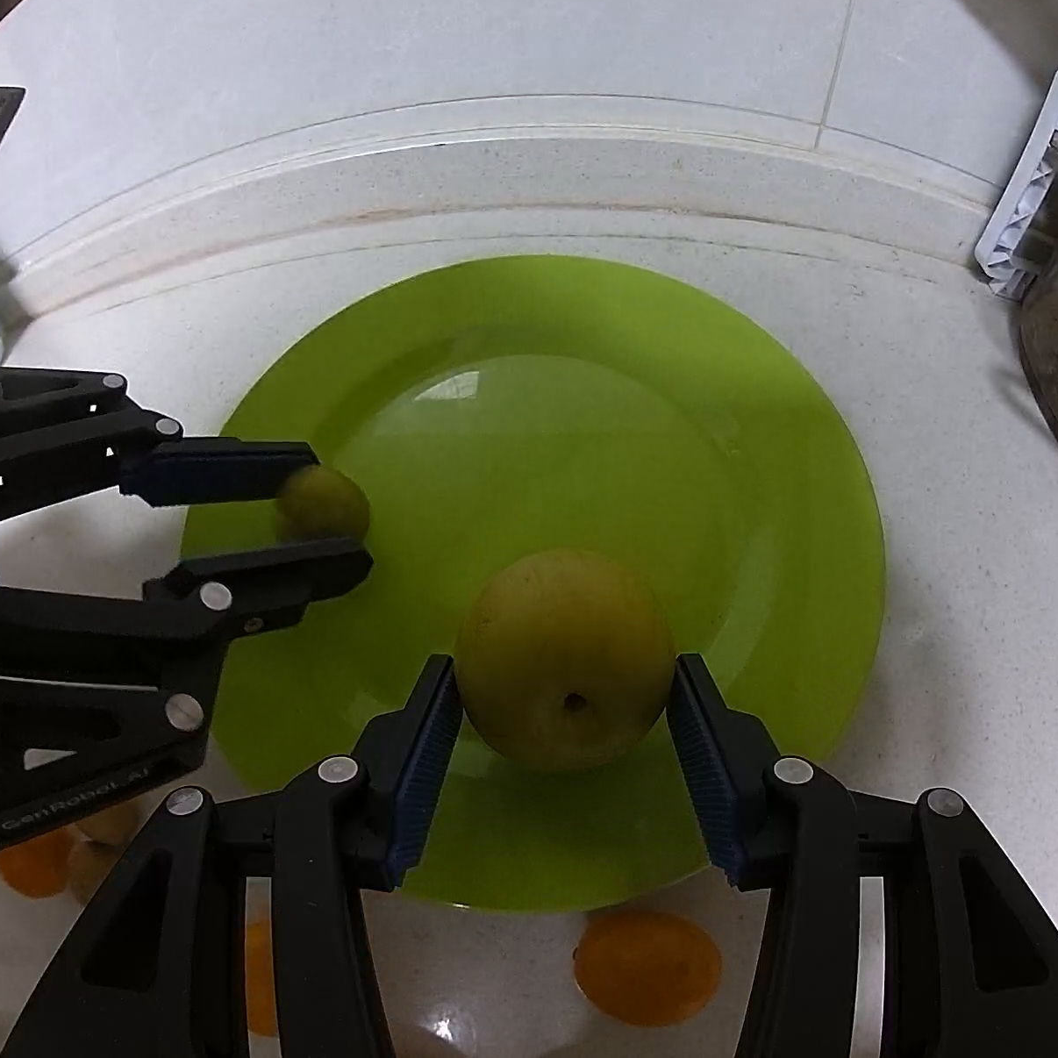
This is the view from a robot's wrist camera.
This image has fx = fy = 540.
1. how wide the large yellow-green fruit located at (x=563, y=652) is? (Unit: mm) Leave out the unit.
44
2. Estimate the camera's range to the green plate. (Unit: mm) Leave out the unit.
183
